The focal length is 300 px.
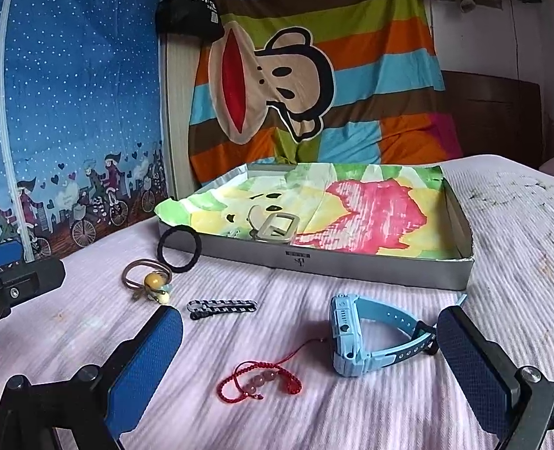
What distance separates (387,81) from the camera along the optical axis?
130.7cm

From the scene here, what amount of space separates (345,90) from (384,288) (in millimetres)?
1389

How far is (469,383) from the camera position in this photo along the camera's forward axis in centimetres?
7.1

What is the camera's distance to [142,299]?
10.01 inches

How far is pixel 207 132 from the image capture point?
145.8 cm

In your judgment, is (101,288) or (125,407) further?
(101,288)

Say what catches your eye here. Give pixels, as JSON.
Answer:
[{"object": "red cord bracelet", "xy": [260, 380]}]

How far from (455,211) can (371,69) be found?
1299mm

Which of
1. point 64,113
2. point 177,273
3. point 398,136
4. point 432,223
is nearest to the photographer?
point 177,273

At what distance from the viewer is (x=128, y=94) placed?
39.31 inches

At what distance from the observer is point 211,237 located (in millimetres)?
310

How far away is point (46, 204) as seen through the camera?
71.6cm

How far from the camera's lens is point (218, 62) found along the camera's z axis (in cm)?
141.7

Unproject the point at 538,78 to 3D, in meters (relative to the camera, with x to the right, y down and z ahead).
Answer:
(1.470, -0.849, 1.080)

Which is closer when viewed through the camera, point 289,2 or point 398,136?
point 398,136

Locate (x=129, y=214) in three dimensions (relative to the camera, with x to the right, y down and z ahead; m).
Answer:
(-0.575, -0.037, 1.076)

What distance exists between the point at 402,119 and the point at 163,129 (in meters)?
1.13

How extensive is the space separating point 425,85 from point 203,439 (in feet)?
5.27
